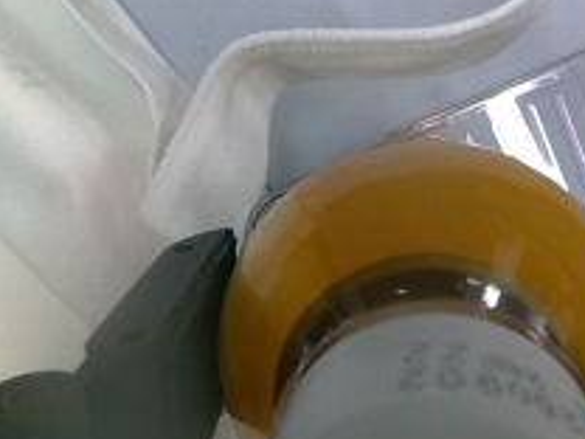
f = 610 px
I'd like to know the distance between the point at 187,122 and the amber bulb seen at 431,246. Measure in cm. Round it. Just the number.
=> 8
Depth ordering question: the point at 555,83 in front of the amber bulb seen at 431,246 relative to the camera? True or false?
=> False
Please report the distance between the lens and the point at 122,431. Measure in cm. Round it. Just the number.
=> 8
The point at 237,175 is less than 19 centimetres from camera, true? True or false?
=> True
